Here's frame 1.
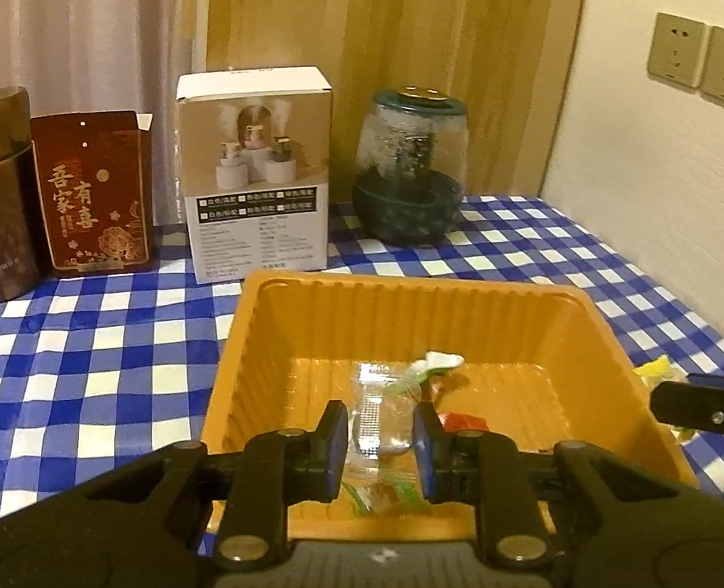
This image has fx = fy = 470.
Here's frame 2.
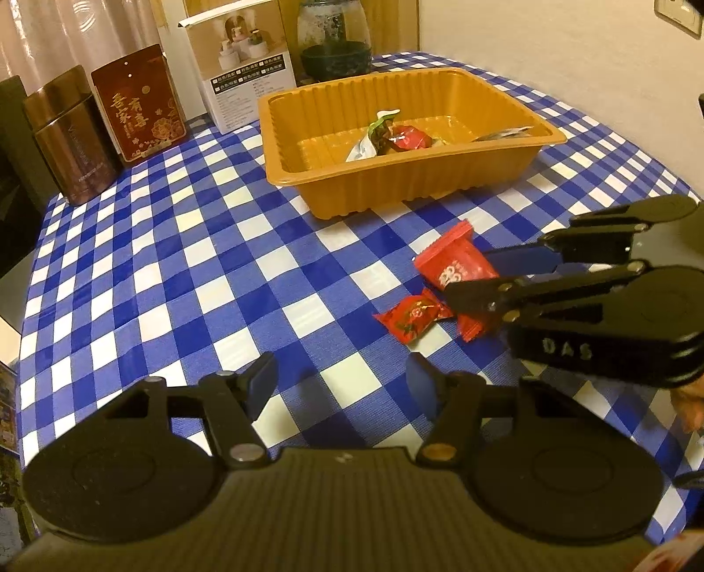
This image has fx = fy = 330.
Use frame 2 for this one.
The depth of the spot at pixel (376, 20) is 547 mm.
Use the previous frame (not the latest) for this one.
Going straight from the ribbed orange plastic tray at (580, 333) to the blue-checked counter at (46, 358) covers 435 mm.
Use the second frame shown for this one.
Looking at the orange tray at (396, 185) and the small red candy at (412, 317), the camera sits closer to the small red candy.
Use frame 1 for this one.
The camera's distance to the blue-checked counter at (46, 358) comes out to 329 mm.
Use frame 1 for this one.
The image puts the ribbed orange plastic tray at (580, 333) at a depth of 345 mm.
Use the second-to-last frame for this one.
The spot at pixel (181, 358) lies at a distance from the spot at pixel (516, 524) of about 338 mm.
